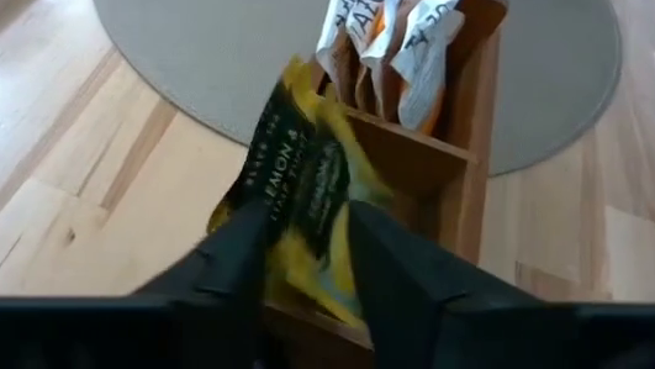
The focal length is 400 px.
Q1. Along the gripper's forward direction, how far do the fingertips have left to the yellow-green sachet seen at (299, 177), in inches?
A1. 0.5in

